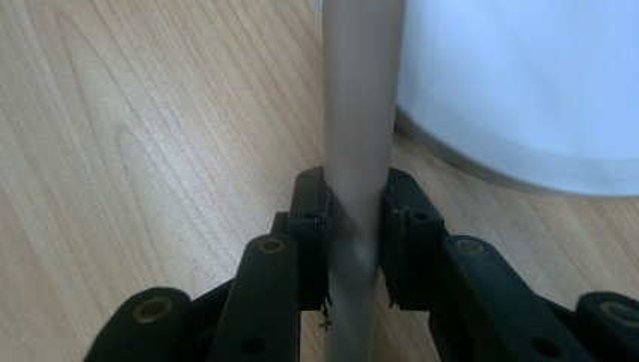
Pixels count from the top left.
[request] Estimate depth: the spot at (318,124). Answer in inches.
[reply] 4.8 in.
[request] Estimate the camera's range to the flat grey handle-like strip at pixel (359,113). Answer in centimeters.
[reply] 7.0 cm.
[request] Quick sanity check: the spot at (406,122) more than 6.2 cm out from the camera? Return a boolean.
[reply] True
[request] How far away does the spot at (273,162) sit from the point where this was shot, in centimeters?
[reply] 12.0 cm.
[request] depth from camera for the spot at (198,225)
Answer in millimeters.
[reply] 118 mm.
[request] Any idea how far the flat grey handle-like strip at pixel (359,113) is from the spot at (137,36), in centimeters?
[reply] 10.2 cm.
